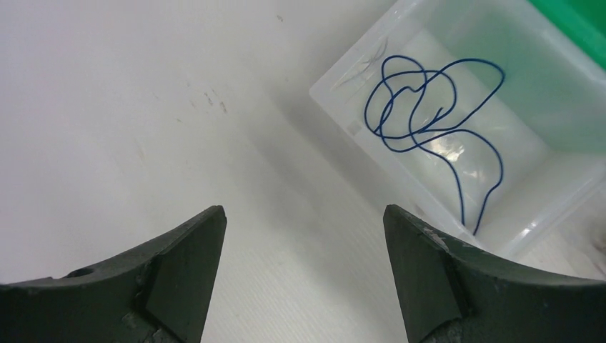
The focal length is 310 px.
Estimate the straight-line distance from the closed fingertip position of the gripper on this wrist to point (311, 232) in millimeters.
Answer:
119

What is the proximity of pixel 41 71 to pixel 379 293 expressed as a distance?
372 millimetres

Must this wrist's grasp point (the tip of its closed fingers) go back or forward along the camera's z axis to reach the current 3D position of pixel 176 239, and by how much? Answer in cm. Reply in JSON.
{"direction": "back", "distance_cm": 5.0}

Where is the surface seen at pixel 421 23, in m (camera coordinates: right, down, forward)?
(0.083, -0.109, 0.224)

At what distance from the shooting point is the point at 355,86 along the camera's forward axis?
25.2cm

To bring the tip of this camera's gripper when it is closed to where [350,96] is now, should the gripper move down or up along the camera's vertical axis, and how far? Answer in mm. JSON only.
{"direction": "up", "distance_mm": 80}

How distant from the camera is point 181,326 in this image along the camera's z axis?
0.096 meters

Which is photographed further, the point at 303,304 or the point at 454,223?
the point at 303,304

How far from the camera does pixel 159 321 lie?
0.271 feet

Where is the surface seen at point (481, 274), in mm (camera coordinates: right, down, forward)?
(39, 23, 69)

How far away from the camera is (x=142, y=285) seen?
7.4cm

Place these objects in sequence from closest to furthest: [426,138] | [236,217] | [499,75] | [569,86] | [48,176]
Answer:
[569,86] < [499,75] < [426,138] < [236,217] < [48,176]

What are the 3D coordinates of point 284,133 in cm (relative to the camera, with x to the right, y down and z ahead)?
(-2.0, -3.3, 26.4)

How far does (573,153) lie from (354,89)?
0.163 meters

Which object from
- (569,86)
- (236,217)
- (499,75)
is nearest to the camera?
(569,86)

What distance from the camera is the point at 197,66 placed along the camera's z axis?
273 mm

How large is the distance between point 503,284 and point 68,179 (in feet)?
1.150

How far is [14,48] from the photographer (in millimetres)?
293

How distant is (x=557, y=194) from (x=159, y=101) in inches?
12.51

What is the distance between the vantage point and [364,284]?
0.259 metres

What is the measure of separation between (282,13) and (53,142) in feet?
0.811

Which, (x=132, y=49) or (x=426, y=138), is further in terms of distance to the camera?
(x=132, y=49)

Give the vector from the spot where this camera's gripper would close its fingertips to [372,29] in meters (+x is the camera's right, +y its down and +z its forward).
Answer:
(0.041, -0.104, 0.034)

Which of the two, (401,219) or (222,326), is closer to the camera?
(401,219)

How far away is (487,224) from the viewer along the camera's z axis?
0.782 ft

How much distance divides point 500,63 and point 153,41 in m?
0.283

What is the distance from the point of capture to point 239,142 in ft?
0.883
